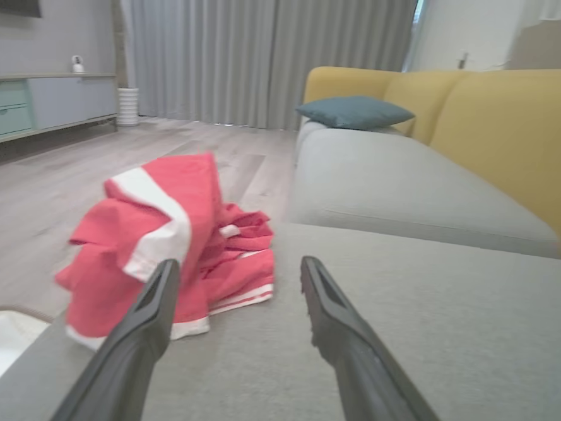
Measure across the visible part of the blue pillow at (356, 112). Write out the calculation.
Actual span ~ 61.7 cm
Endpoints: (298, 112), (411, 112)
Span in pixels = 411 - 298 = 113 px
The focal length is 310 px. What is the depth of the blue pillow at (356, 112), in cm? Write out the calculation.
Depth = focal length * actual span / span in pixels = 310 * 61.7 / 113 = 169.3 cm
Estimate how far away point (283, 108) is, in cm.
361.3
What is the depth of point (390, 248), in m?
0.433
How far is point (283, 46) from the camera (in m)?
3.333
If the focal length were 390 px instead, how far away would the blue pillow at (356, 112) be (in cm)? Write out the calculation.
Depth = focal length * actual span / span in pixels = 390 * 61.7 / 113 = 212.9 cm
